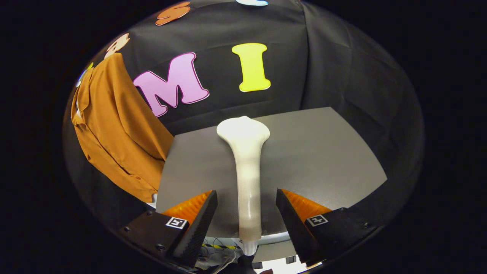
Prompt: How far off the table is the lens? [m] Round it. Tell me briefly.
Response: It's 0.21 meters up.

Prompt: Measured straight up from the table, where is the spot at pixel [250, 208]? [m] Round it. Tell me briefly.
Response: It's 0.02 meters up.

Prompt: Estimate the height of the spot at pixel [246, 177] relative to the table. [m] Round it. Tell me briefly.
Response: Its height is 0.03 meters.

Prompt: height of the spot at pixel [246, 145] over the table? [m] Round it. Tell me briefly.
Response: It's 0.03 meters up.

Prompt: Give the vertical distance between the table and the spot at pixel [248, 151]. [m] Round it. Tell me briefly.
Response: Its height is 0.03 meters.

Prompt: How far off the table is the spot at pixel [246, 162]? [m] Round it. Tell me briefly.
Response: It's 0.03 meters up.

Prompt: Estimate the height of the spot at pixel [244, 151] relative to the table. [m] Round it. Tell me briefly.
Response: Its height is 0.03 meters.

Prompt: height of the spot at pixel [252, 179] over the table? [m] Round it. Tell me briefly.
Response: Its height is 0.03 meters.

